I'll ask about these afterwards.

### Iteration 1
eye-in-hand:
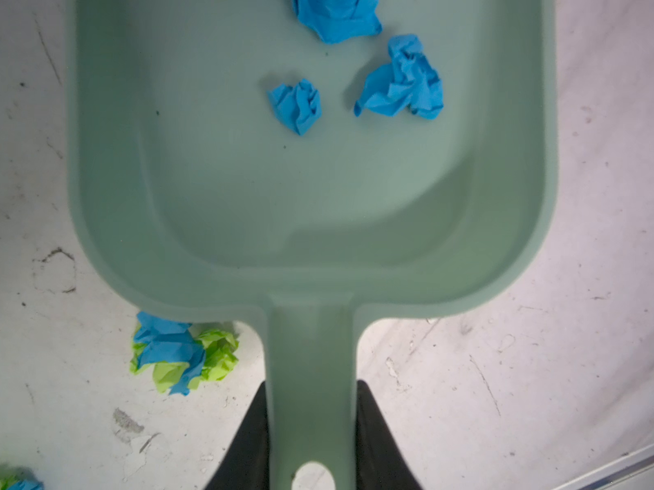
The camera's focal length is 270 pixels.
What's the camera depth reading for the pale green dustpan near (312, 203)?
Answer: 10.7 cm.
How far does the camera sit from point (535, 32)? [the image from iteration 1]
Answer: 8.3 cm.

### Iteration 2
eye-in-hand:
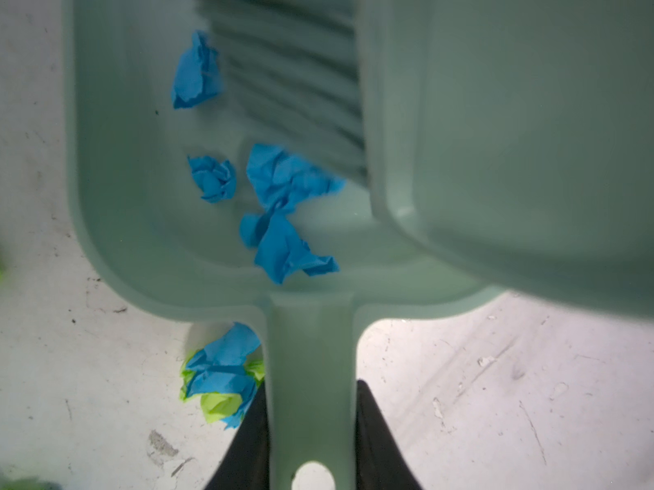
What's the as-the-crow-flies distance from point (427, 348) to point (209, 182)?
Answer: 11.8 cm.
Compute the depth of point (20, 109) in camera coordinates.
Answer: 10.2 cm.
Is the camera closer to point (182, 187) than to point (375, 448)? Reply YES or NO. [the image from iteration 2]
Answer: NO.
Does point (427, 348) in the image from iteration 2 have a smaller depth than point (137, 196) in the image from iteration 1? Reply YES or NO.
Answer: NO.
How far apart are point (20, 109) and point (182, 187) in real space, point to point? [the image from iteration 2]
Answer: 7.2 cm.
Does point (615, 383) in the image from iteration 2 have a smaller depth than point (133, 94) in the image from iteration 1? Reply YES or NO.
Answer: NO.
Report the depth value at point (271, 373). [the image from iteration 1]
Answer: 7.5 cm.
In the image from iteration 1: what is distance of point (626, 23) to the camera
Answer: 10.6 cm.
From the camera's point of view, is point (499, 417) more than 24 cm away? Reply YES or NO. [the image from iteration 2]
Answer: NO.
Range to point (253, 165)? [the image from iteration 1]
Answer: 10.4 cm.
